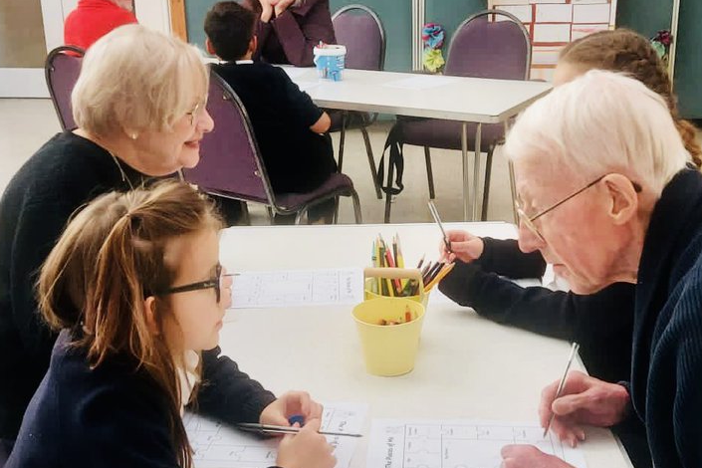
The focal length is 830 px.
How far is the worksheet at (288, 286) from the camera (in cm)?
150.2
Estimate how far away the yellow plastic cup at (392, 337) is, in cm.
119.5
